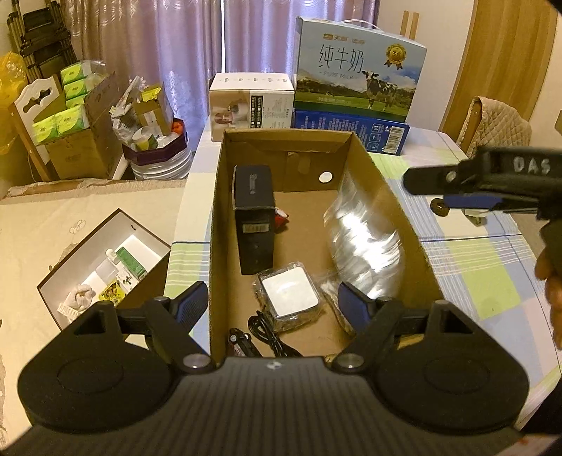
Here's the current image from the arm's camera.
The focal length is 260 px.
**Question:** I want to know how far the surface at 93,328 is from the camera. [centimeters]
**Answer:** roughly 7.2 centimeters

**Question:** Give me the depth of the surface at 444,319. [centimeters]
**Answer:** roughly 7.5 centimeters

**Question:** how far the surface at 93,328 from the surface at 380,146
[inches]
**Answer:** roughly 25.6 inches

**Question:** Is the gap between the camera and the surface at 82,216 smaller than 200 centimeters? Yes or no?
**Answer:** yes

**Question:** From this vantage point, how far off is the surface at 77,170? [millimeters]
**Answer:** roughly 878 millimeters

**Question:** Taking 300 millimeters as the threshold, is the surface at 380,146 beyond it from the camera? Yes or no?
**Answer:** yes

